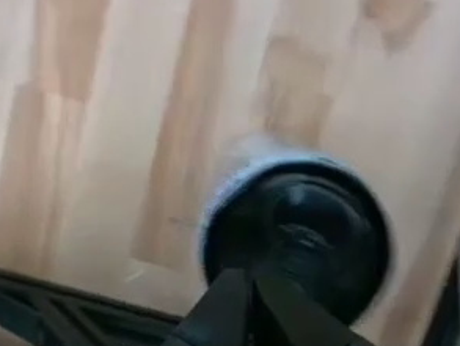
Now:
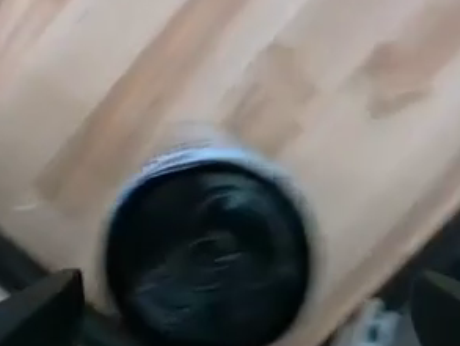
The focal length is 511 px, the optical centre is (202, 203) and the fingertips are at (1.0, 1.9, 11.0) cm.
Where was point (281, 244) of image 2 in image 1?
[351, 209]
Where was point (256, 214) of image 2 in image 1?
[317, 196]
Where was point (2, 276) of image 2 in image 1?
[140, 338]
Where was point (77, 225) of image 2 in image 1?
[180, 272]
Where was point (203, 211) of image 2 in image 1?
[272, 216]
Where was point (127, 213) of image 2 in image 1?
[210, 243]
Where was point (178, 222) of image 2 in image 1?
[256, 235]
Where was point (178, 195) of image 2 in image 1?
[246, 212]
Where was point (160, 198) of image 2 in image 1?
[233, 221]
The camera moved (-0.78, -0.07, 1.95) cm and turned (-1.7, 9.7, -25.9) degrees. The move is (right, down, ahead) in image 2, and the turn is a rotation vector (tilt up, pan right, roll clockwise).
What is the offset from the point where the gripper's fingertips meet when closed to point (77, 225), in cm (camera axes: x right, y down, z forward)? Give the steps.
Same point in image 1: (180, 272)
Lens distortion: small
With the camera's turn undone = (180, 272) rotated by (1.7, -9.7, 25.9) degrees = (69, 222)
Disparity in x = 69 - 77 = -8 px, too small to triangulate
Estimated depth ≈ 28.4 cm
Right of the camera = (x - centre x) * depth / focal length = (77 - 202) * 28.4 / 511 = -6.9 cm
Down from the camera = (y - centre y) * depth / focal length = (225 - 203) * 28.4 / 511 = 1.2 cm
Offset = (right, down, depth) - fingertips = (-6.9, 1.2, 28.4) - (1.0, 1.9, 11.0) = (-7.9, -0.7, 17.4) cm
Would the fingertips close on that exact spot? no
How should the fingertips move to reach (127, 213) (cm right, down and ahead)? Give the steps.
Same point in image 1: (210, 243)
Lens distortion: small, but the point shifts too little to triangulate reliably
Estimated depth ≈ 12.7 cm
Right of the camera = (x - centre x) * depth / focal length = (127 - 202) * 12.7 / 511 = -1.9 cm
Down from the camera = (y - centre y) * depth / focal length = (213 - 203) * 12.7 / 511 = 0.2 cm
Offset = (right, down, depth) - fingertips = (-1.9, 0.2, 12.7) - (1.0, 1.9, 11.0) = (-2.9, -1.7, 1.7) cm
Would the fingertips close on that exact spot? no
